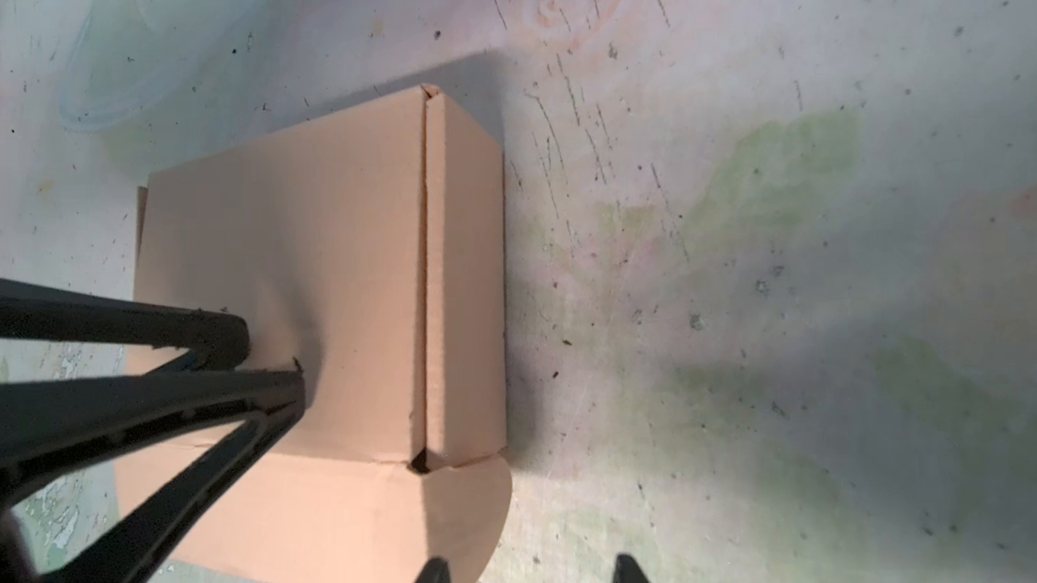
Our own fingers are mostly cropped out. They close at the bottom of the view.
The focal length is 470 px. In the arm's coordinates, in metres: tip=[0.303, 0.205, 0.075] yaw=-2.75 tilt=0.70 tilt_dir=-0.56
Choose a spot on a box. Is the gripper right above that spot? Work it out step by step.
Box: at (331, 231)
Spot straight below the gripper: (610, 493)
Gap right in the picture ≈ -0.068 m
Gap up in the picture ≈ 0.074 m
Picture right, in the arm's axes = (cos(yaw), sin(yaw)) = (cos(-2.75), sin(-2.75)) = (-0.924, -0.382)
Picture up, in the arm's axes = (-sin(yaw), cos(yaw)) = (0.382, -0.924)
Move = gap right × picture right + gap up × picture up = -0.068 × (-0.924, -0.382) + 0.074 × (0.382, -0.924) = (0.091, -0.042) m
New position = tip + move = (0.303, 0.205) + (0.091, -0.042) = (0.394, 0.163) m
Length of the move = √(0.091² + (-0.042)²) = 0.100 m
Lined up (within 0.02 m)? 0.100 ≥ 0.02, so no
